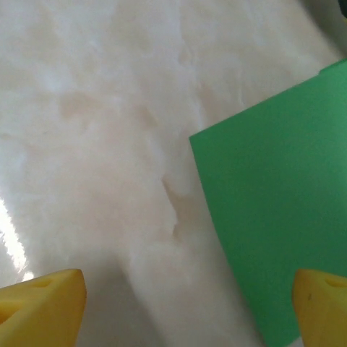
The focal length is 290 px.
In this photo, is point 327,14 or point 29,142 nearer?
point 29,142

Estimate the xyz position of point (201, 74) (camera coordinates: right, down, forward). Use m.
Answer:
(0.013, -0.046, 0.133)

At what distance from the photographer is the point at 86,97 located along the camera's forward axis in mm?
123

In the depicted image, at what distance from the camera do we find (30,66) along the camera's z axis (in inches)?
4.83

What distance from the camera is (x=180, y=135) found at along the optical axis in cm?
12.6

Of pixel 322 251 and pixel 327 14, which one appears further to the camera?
pixel 327 14

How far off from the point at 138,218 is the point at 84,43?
0.081 meters

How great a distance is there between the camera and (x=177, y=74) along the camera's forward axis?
13.1 cm

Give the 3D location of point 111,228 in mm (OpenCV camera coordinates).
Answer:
(-25, 22, 115)

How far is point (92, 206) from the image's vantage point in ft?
0.378

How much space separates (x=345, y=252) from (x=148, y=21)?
136 millimetres

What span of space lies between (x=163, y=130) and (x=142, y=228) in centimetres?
4.3

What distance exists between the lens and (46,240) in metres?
0.111

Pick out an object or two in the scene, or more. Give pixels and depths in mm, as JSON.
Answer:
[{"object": "green sheet", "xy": [318, 188], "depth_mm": 107}]

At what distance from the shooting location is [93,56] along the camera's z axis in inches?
5.01

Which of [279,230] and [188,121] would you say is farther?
[188,121]

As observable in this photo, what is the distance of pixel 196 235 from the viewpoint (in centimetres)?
11.8

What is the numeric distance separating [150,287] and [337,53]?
15.0cm
